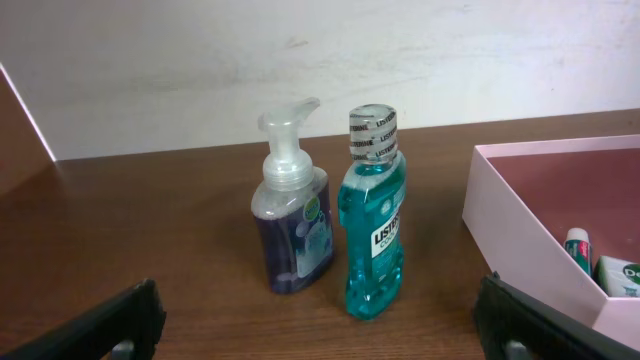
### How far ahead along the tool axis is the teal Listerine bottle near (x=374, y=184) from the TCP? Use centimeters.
11.9 centimeters

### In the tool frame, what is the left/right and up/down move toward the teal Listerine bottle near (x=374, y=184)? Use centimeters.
right by 3.6 centimeters; down by 2.3 centimeters

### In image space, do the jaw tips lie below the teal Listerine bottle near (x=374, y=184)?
yes

